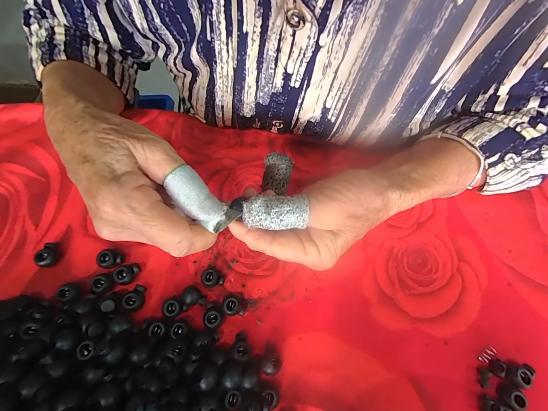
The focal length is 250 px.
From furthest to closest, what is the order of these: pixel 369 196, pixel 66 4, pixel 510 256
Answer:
pixel 510 256 → pixel 66 4 → pixel 369 196

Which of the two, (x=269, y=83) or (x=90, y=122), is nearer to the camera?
(x=90, y=122)

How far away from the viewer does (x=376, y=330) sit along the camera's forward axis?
0.666ft

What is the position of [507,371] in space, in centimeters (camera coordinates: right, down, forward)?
(17.4, 12.4, 18.9)

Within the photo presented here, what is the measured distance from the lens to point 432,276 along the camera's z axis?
0.221 meters

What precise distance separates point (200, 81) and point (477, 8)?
0.664 feet

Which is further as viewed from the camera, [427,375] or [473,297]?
[473,297]

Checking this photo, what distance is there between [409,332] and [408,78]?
196mm

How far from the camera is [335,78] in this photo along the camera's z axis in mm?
195

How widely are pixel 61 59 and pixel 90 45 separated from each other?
0.108 feet

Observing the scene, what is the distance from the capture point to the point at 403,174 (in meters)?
0.198

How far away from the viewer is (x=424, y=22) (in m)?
0.158

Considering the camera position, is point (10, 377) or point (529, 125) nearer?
point (10, 377)

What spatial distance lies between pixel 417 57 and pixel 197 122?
199 mm

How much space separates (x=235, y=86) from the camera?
0.684ft

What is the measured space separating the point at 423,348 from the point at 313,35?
0.241m

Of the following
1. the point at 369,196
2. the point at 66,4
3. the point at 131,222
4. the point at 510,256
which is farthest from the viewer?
the point at 510,256

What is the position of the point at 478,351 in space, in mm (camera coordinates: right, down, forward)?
(160, 114, 198)

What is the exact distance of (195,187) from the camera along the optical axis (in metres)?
0.153

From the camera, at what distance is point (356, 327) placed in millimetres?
202

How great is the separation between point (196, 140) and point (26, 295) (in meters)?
0.189

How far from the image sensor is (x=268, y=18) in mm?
161

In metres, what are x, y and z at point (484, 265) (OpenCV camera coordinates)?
(0.186, 0.054, 0.225)
